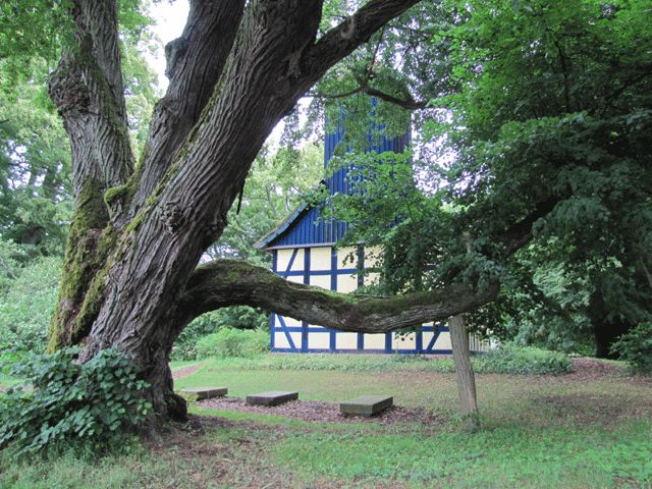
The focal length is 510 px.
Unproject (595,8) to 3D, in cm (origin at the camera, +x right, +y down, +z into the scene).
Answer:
(325, -285, 611)

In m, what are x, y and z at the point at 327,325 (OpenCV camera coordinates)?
(0.02, 1.00, 6.27)

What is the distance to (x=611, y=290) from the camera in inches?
349

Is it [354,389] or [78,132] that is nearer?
[78,132]

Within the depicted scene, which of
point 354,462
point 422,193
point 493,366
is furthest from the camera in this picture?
point 493,366

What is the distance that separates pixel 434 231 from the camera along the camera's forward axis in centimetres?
701

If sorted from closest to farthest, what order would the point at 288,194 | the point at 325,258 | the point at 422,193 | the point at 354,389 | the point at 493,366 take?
the point at 422,193 → the point at 354,389 → the point at 493,366 → the point at 325,258 → the point at 288,194

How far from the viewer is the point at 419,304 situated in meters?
6.03

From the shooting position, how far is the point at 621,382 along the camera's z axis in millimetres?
11484

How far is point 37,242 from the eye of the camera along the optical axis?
26562 millimetres

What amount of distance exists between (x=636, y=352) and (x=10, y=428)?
13.1 meters

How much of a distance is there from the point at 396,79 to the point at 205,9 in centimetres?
631

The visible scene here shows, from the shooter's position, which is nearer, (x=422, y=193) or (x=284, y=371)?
(x=422, y=193)

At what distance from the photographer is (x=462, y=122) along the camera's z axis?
7.85 metres

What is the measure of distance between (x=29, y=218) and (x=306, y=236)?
46.6 feet

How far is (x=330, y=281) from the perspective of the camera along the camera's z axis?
57.1 ft

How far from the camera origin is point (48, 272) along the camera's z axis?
779 inches

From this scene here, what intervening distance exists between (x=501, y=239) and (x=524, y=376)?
315 inches

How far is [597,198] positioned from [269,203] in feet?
85.8

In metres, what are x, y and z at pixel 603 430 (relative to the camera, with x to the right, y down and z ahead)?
(3.55, 2.38, 6.48)

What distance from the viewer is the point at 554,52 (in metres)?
6.03

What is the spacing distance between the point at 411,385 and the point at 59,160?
22.6 meters

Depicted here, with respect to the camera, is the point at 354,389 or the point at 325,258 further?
the point at 325,258
